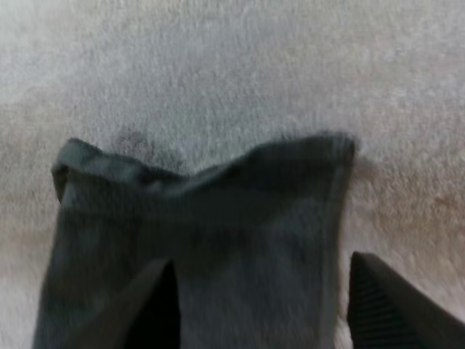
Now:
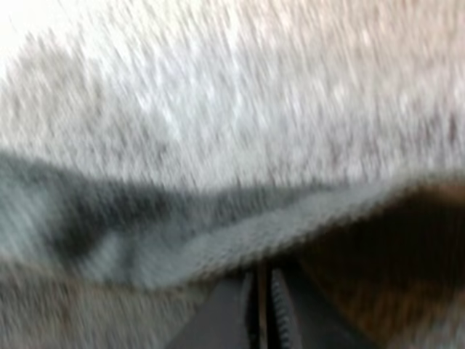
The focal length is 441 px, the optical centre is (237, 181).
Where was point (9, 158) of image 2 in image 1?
[108, 177]
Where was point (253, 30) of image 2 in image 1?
[214, 111]
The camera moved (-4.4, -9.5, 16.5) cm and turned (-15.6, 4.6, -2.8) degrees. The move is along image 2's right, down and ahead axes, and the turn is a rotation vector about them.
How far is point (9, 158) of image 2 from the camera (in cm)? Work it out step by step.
In image 1: (108, 177)
Lens distortion: small
With the camera's turn undone = (108, 177) rotated by (15.6, -4.6, 2.8) degrees = (65, 44)
Disparity in y = 44 - 158 = -114 px
Pixels from centre = 44 - 181 = -137 px
Depth = (focal length × move down - pixels from centre × move ahead) / disparity = (441 × (-9.5) - (-137) × 16.5) / (-114) = (-4189.5 - (-2260.5)) / (-114) = -1929 / (-114) = 16.9 cm
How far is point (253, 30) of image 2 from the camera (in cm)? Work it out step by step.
In image 1: (214, 111)
Lens distortion: small
With the camera's turn undone = (214, 111) rotated by (15.6, -4.6, 2.8) degrees = (181, -24)
Disparity in x = 181 - 253 = -72 px
Pixels from centre = 181 - 237 = -56 px
Depth = (focal length × move right - pixels from centre × move ahead) / disparity = (441 × (-4.4) - (-56) × 16.5) / (-72) = (-1940.4 - (-924)) / (-72) = -1016.4 / (-72) = 14.1 cm
